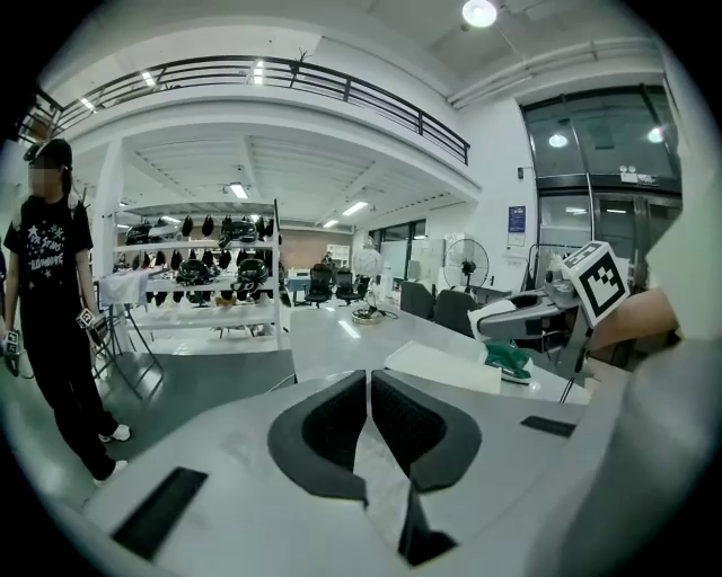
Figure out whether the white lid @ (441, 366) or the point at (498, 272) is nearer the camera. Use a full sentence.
For the point at (498, 272) versus the white lid @ (441, 366), closer to the camera is the white lid @ (441, 366).
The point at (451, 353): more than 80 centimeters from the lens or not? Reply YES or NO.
NO
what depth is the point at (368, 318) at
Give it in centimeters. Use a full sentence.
In camera coordinates, the point at (368, 318) has a depth of 80.2 centimeters.
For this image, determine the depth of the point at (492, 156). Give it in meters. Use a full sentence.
Measured from the camera, the point at (492, 156) is 2.223 meters away.
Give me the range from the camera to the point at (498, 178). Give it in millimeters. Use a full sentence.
From the viewpoint of this photo, the point at (498, 178) is 2246 millimeters away.
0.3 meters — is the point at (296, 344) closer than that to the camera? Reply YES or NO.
NO
